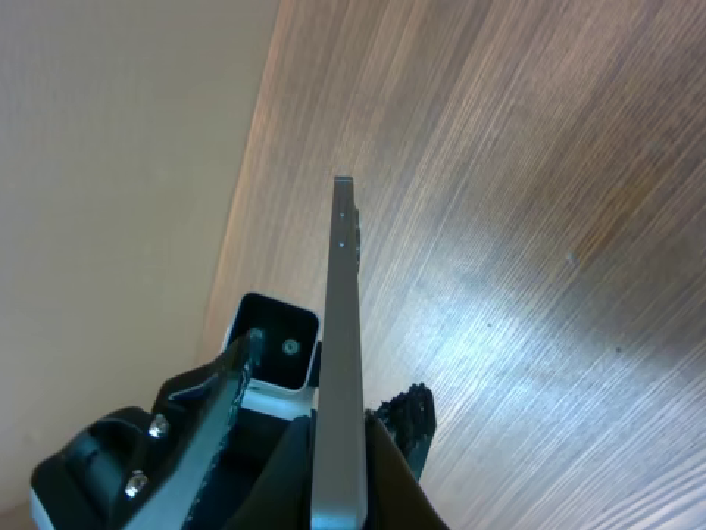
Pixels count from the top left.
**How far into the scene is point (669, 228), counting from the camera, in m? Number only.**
0.291

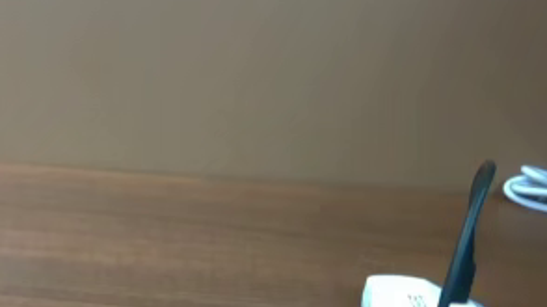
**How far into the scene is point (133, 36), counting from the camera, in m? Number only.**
0.580

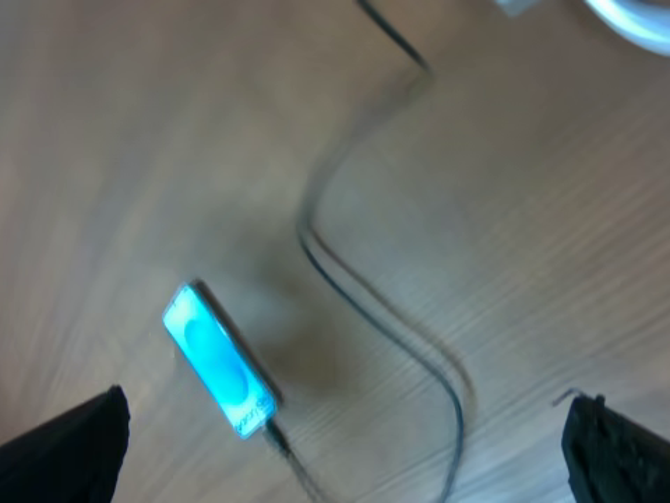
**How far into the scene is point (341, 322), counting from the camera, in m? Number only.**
0.353

